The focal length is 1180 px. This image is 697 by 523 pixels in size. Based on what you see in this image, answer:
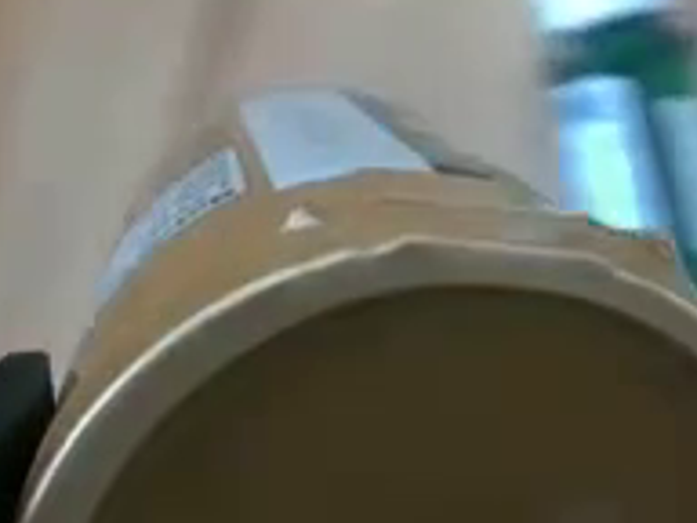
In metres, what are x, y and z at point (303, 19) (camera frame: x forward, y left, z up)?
(0.318, 0.013, 0.066)

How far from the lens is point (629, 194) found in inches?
10.70

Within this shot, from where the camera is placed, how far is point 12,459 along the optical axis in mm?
86

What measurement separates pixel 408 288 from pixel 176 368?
0.051 ft

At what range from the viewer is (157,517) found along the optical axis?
0.08 metres

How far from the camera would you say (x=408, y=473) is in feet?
0.26

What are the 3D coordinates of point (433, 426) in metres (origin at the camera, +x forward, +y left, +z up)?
(0.078, -0.005, -0.011)

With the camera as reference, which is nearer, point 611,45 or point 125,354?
point 125,354

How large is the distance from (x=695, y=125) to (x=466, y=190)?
202 mm

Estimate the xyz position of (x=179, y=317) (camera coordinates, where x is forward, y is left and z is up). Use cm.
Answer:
(7.5, 1.1, -0.4)

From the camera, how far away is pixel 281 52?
12.57 inches

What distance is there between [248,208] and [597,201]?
7.91 inches

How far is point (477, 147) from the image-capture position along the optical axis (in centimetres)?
31.1

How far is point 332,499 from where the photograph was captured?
7.9cm

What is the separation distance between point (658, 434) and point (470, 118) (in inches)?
9.32

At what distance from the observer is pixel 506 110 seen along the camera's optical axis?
310 mm

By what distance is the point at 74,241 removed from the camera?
331 mm

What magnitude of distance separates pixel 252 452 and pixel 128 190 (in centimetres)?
25.9

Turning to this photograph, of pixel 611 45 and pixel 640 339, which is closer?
pixel 640 339
